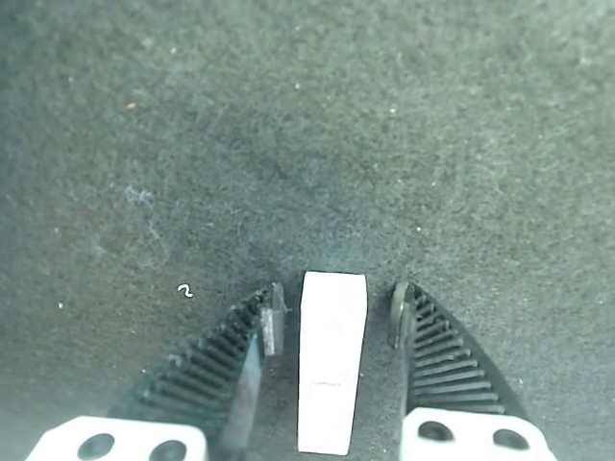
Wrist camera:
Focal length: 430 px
Relative to the camera, the white eraser at pixel x=332, y=376 sits at a depth of 12.6 cm.
The spot at pixel x=357, y=28 is at a depth of 9.9 cm.
Between the spot at pixel x=273, y=397 and the spot at pixel x=282, y=54, the lens is nearest to the spot at pixel x=282, y=54.
Comparing the spot at pixel x=124, y=444 and the spot at pixel x=358, y=140, the smaller distance from the camera belongs to the spot at pixel x=124, y=444.
Looking through the camera, the spot at pixel x=318, y=370 is about 12.5 cm away.
The camera is separated from the spot at pixel x=191, y=351 by 9.7 cm.
